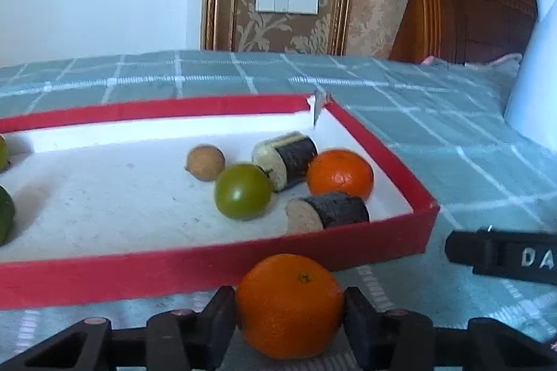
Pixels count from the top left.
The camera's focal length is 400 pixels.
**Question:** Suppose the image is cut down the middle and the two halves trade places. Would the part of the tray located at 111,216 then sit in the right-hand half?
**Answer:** yes

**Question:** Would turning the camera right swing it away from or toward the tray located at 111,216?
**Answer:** away from

